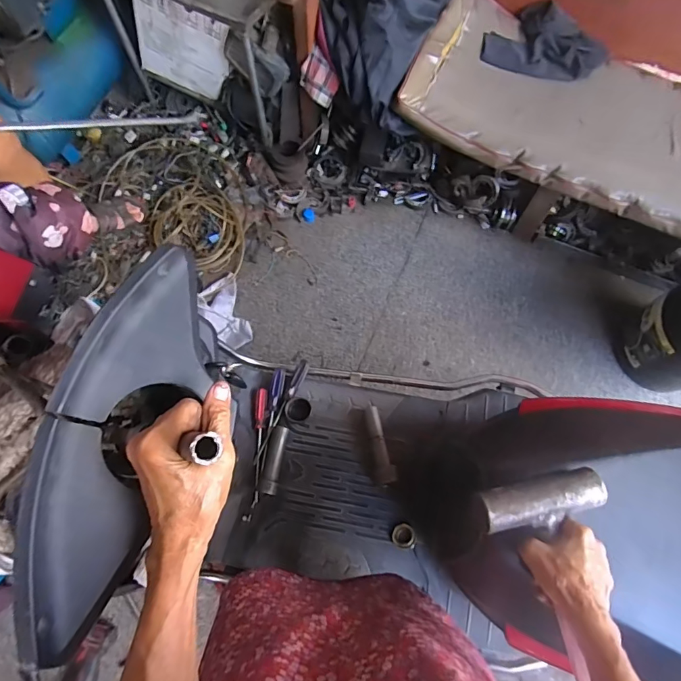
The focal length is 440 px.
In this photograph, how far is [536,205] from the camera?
4.351 feet

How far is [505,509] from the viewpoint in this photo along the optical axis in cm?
47.1

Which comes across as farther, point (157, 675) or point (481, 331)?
point (481, 331)

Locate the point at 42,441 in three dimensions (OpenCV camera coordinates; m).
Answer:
(-0.223, 0.076, 0.329)

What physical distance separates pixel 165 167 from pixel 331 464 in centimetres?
112.8

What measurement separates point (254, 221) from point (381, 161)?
1.449ft

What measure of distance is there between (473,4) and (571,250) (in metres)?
0.737

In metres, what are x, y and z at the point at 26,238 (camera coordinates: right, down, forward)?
(-0.534, -0.174, 0.749)

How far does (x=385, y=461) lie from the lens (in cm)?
83.8

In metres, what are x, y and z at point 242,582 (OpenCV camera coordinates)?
(-0.147, 0.364, 0.663)

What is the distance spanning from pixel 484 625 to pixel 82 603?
0.716m

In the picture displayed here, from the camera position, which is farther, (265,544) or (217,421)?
(265,544)

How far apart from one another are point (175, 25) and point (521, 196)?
1077 millimetres

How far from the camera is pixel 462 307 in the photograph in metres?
1.380

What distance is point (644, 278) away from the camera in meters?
1.335

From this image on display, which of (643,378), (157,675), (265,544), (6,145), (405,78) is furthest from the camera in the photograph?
(643,378)

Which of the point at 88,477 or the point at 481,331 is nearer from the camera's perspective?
the point at 88,477

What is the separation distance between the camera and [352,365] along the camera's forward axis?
4.294 feet

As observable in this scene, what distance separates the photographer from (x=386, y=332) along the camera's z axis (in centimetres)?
135.0

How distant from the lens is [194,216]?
1.391 meters

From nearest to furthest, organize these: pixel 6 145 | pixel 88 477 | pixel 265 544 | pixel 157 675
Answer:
pixel 157 675, pixel 88 477, pixel 265 544, pixel 6 145

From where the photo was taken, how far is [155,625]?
0.988 feet

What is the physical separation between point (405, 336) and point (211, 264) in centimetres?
64.7
